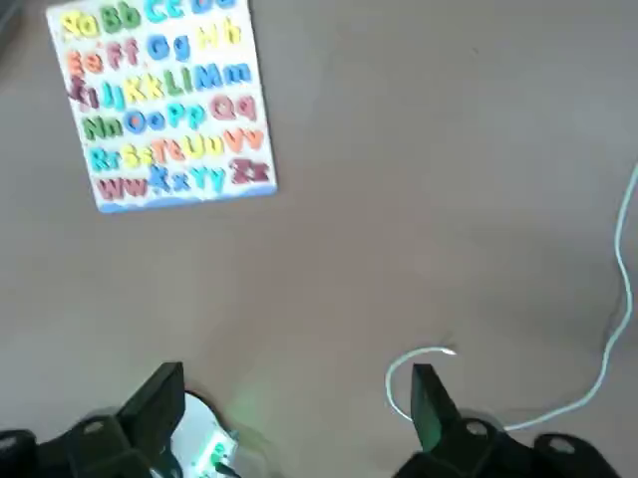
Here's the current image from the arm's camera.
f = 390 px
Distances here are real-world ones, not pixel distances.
### How much is the distance from the point at column 300, row 391 to the point at column 104, row 196?
0.454 metres

### Say the depth of the point at column 9, row 213.
0.647 metres

### Please give distance of the point at column 9, row 213 from the point at column 551, row 65.
0.847 metres

### Distance from camera: which is greater, the point at column 320, row 265 or the point at column 363, row 80?
the point at column 320, row 265

### camera to the point at column 551, row 65 distance pls
0.475 metres

### How far does the point at column 104, row 196 lie from the point of view of this shot?
0.609 metres

### Depth-wise, which is further back, the point at column 300, row 391 or the point at column 568, row 282?
the point at column 300, row 391

### The point at column 320, row 265 and the point at column 363, row 80: distance?
0.269 metres

